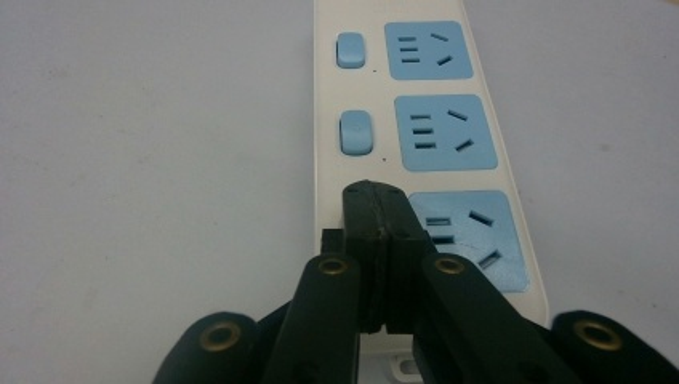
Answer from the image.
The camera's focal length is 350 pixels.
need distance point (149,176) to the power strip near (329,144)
8.6 centimeters.
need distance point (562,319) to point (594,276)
9.9 centimeters.
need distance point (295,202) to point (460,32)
10.5 centimeters.
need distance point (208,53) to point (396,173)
13.2 centimeters.
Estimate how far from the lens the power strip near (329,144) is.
12.9 centimeters.
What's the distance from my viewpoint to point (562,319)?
6.1 centimeters.
